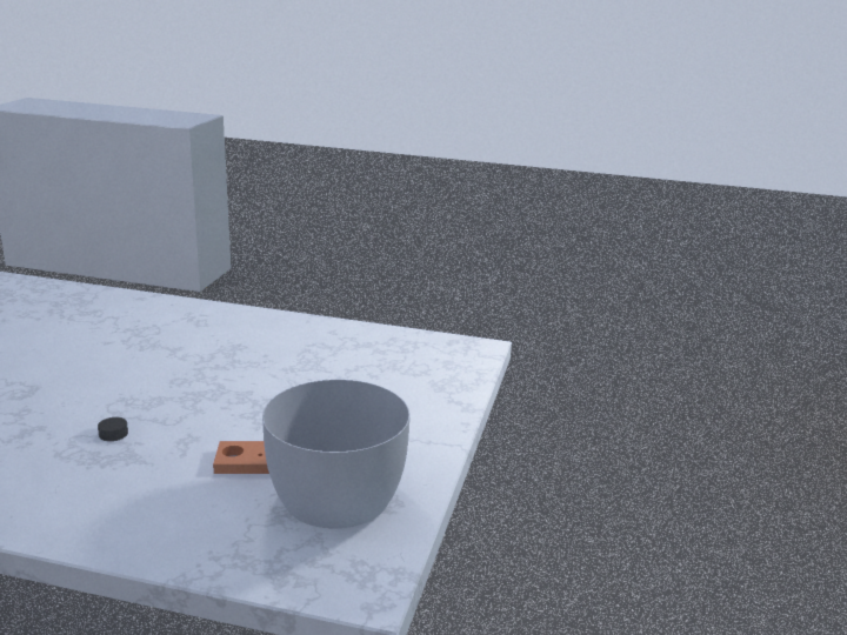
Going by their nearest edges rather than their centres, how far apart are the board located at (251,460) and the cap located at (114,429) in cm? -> 11
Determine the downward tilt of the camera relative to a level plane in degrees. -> 23
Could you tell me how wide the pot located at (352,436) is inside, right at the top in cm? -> 14
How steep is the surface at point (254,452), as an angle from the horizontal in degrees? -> 1
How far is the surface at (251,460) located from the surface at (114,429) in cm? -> 17
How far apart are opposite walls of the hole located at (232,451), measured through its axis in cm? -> 2
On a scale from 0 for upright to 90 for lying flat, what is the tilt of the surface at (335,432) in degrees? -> 12
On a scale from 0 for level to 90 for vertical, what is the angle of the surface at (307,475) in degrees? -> 87
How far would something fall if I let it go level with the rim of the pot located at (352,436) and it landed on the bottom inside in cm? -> 9
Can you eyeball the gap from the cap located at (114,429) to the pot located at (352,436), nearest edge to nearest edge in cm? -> 20
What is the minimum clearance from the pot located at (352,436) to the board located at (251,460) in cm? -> 2
